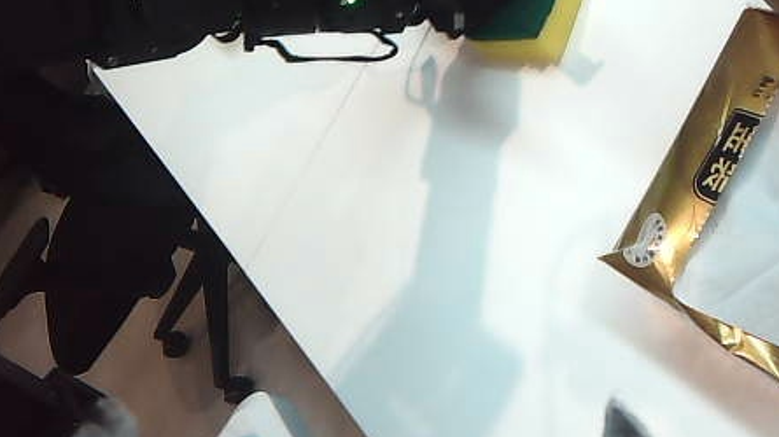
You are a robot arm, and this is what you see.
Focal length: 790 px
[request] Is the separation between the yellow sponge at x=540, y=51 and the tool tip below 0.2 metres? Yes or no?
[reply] no
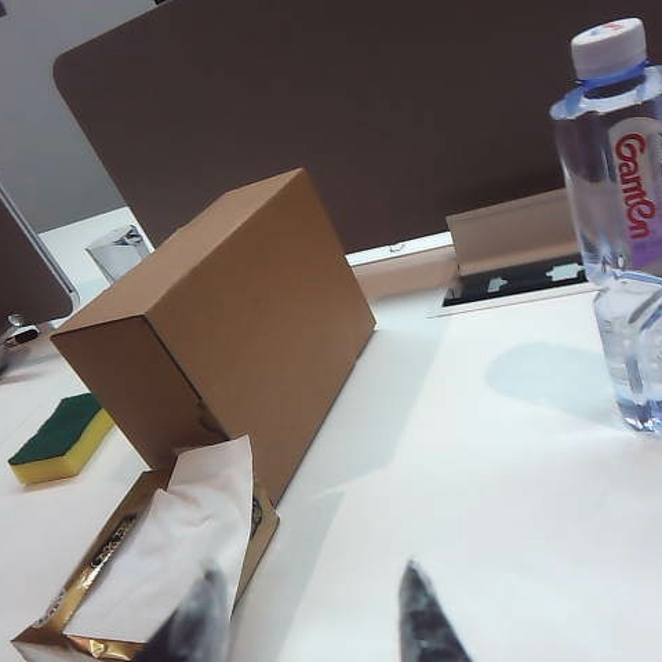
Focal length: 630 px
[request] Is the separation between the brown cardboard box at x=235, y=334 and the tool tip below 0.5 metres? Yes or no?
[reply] yes
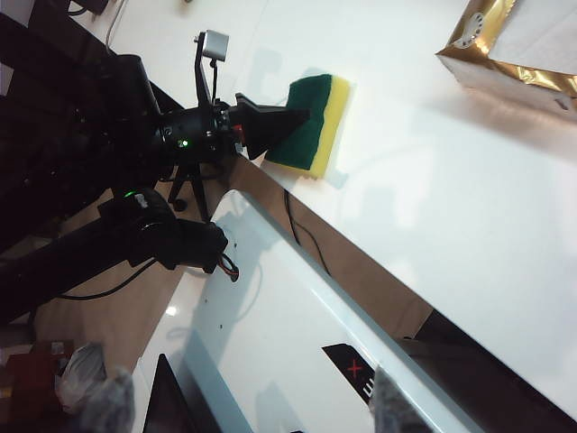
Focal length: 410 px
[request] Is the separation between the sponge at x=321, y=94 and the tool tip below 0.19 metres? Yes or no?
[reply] no
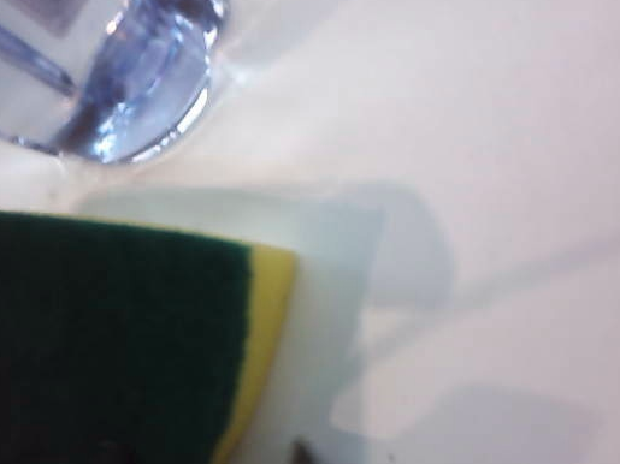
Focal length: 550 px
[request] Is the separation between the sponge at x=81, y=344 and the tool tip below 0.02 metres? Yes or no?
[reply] no
